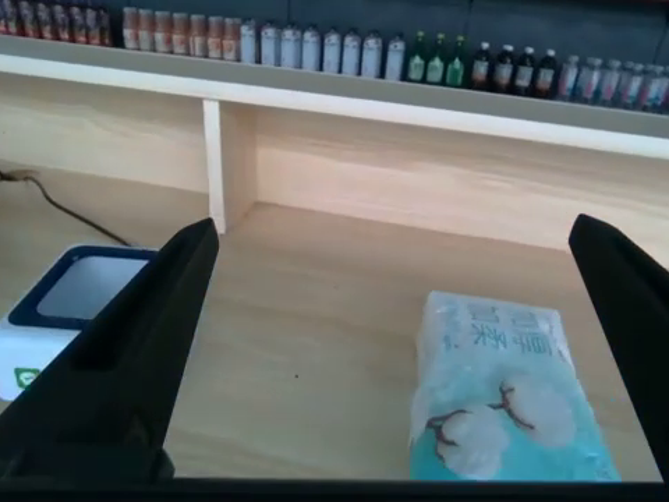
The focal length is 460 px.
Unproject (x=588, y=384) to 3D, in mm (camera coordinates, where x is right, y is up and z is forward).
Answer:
(195, -103, 337)

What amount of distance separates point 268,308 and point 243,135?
8.44 inches

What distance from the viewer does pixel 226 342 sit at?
1.158 ft

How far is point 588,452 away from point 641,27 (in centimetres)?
191.4

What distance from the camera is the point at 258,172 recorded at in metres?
0.56

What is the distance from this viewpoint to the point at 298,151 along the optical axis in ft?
1.74

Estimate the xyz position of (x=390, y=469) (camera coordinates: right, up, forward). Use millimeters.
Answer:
(34, -130, 269)

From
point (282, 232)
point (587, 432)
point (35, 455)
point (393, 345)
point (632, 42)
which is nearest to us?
point (35, 455)

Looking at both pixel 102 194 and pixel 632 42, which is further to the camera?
pixel 632 42

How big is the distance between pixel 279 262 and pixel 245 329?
4.05 inches

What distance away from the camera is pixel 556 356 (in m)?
0.30

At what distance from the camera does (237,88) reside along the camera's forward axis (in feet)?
1.48

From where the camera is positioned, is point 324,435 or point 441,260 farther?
point 441,260

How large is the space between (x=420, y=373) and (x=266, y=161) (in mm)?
332

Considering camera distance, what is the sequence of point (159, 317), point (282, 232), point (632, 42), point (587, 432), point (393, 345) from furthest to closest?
point (632, 42) > point (282, 232) > point (393, 345) > point (587, 432) > point (159, 317)

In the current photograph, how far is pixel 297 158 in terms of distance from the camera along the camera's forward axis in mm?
534

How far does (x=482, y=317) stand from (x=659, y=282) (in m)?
0.25

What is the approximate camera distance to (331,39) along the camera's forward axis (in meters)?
1.77

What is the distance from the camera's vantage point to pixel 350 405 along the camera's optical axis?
1.007 feet

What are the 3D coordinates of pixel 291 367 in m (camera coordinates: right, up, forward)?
(-0.030, -0.085, 0.334)

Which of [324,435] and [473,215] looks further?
[473,215]

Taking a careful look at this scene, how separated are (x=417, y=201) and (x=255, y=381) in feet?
0.95

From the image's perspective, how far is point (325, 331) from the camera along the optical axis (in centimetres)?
36.9
